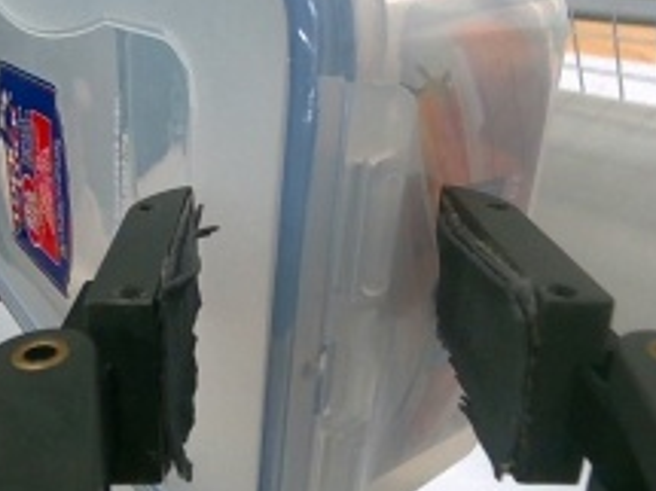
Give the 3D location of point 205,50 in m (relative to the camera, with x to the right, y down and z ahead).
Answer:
(-0.019, -0.030, 0.097)

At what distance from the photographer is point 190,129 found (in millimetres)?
111

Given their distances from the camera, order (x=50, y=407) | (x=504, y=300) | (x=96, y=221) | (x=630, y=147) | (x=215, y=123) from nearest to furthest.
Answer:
1. (x=50, y=407)
2. (x=504, y=300)
3. (x=215, y=123)
4. (x=96, y=221)
5. (x=630, y=147)

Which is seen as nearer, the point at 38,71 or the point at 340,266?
the point at 340,266

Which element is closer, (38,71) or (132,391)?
(132,391)

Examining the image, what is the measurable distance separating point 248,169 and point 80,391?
0.045 meters

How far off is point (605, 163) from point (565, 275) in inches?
14.02

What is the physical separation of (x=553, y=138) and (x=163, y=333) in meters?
0.401

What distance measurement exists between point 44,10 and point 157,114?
0.074m

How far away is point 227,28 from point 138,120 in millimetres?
52

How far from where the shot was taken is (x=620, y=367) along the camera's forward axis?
0.071m

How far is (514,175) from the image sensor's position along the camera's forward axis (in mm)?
124

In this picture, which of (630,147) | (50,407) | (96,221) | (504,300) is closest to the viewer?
(50,407)

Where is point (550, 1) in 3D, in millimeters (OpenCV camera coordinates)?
(38, -42, 116)

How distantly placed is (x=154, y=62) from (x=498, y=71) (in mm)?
63

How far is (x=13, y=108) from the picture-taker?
201 mm

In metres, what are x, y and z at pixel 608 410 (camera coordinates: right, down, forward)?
(0.028, 0.016, 0.071)

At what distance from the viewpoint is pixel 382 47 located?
0.264 feet

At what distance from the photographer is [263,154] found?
0.090 meters

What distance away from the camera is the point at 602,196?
0.387 meters

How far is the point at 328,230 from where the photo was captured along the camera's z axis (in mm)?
86

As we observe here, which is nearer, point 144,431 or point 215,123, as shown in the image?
point 144,431

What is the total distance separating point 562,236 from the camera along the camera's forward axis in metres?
0.379
